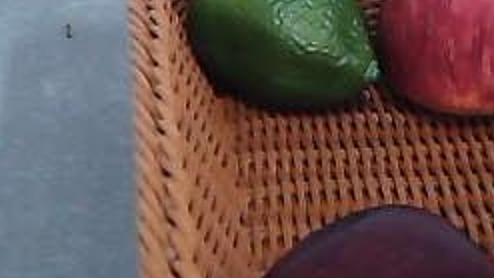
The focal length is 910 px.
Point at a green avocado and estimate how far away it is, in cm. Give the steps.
Pixel: (279, 37)
Endpoints: (189, 30), (365, 30)
Size in pixels = 365 - 189 = 176 px
Actual size ≈ 7.1 cm
Distance = focal length * actual size / size in pixels = 910 * 7.1 / 176 = 36.7 cm
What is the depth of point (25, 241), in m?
0.328
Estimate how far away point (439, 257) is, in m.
0.209
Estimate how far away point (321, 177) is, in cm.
33.9
